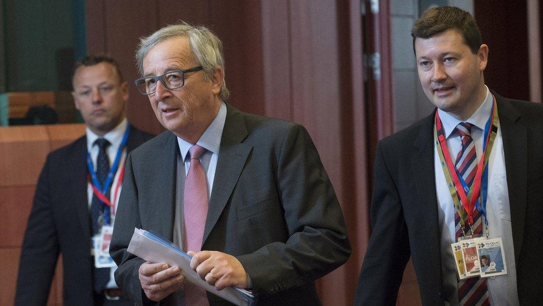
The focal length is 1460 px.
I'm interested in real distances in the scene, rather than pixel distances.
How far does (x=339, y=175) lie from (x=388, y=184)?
339cm

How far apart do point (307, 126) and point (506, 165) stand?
13.4 ft

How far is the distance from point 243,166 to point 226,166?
0.06 m

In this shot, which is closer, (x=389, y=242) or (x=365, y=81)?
(x=389, y=242)

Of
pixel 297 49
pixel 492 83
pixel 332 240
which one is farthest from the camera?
pixel 297 49

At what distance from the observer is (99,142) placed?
304 inches

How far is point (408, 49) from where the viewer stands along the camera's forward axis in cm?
801

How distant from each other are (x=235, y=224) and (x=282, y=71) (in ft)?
14.8

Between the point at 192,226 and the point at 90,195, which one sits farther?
the point at 90,195

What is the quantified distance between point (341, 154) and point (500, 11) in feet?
5.48

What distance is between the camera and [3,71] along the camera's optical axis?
9.59 metres

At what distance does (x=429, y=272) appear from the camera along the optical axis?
4.74 meters

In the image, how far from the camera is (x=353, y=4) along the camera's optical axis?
829 centimetres

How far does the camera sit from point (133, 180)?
16.6 ft

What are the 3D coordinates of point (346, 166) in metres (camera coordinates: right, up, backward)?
(0.44, -0.08, -8.45)

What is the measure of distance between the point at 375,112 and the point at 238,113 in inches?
130

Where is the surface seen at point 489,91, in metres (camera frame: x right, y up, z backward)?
(0.74, 0.21, -4.95)

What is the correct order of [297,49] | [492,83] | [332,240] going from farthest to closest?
[297,49] → [492,83] → [332,240]

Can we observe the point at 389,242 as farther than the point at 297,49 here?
No

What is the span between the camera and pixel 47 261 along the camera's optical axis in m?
7.46

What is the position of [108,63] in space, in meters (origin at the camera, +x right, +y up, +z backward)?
(-0.91, 0.50, -8.16)

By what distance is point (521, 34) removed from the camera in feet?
22.8

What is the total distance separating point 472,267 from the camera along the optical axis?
4.60 meters
